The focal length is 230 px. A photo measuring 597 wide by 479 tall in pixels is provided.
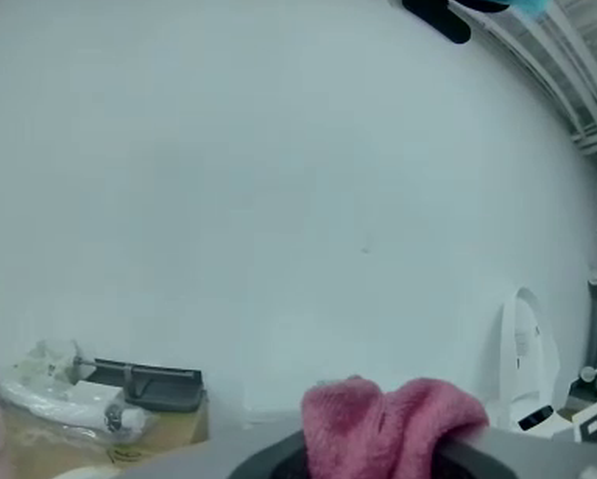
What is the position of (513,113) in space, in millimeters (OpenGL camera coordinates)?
(1203, 848, -1002)

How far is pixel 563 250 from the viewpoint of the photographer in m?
0.907

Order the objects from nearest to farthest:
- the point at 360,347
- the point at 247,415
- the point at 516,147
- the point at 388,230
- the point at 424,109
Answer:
the point at 247,415 → the point at 360,347 → the point at 388,230 → the point at 424,109 → the point at 516,147

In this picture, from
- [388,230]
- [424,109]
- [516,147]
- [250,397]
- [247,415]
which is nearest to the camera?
[247,415]

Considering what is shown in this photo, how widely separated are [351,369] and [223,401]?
356 mm

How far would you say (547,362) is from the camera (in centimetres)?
56.9

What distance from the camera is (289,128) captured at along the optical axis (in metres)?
0.694

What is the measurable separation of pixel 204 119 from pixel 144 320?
54.4cm

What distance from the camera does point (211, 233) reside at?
0.601 meters

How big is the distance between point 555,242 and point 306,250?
149.5 centimetres

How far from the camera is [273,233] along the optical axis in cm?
62.7

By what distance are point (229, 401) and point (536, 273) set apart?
1.442m

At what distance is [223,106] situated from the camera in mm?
671

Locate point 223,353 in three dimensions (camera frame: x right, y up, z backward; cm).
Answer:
(-19.6, -27.2, -54.5)

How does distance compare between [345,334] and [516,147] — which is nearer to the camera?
[345,334]

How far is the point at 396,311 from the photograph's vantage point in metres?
0.635

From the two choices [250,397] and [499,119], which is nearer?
[250,397]

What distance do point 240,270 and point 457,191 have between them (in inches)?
31.78

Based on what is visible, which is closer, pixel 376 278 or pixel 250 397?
pixel 250 397

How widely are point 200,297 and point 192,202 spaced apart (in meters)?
0.236

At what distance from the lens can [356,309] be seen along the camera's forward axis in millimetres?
617

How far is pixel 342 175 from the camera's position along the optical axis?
0.694m

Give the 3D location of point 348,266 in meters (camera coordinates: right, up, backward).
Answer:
(0.137, -0.072, -0.641)
